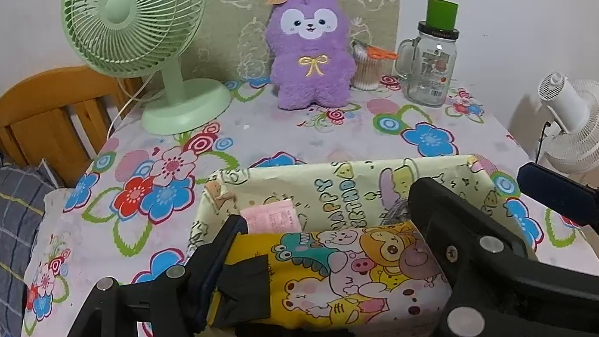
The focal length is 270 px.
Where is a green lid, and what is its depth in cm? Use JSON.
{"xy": [441, 13], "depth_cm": 35.1}
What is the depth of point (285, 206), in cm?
17.8
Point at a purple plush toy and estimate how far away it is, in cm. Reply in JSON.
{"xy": [307, 32], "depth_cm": 38.6}
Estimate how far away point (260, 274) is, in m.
0.079
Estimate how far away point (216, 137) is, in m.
0.364
